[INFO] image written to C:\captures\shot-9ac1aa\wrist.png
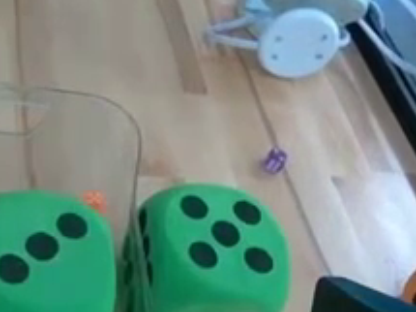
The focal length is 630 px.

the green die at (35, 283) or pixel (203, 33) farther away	pixel (203, 33)
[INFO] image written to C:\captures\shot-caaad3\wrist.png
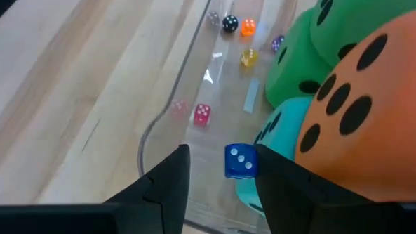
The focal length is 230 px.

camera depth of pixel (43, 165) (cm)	19.3
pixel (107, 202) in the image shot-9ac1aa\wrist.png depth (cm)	45.2
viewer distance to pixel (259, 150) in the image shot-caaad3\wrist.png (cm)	9.9
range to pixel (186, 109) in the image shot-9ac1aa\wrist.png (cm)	55.3
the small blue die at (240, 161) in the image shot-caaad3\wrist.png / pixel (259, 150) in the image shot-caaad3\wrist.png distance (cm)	1.1
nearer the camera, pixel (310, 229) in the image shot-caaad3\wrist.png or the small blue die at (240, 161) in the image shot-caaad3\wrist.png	pixel (310, 229) in the image shot-caaad3\wrist.png
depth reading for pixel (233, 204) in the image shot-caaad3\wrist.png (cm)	20.1
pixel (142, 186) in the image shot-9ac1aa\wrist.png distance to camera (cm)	47.6
